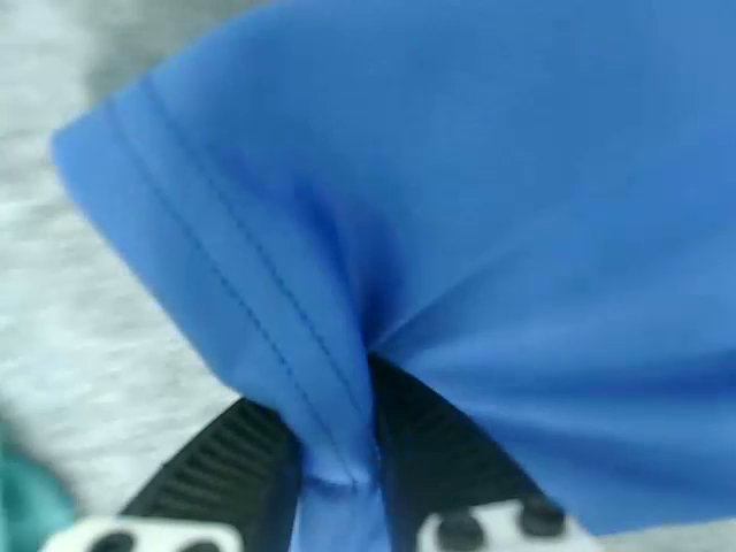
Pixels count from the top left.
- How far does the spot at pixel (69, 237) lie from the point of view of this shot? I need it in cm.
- Approx. 11.3 cm.
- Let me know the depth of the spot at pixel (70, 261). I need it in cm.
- Approx. 11.6 cm.
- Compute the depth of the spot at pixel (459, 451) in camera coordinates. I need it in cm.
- Approx. 9.4 cm.
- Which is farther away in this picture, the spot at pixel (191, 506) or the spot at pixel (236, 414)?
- The spot at pixel (236, 414).
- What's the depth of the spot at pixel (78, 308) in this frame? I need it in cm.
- Approx. 12.3 cm.
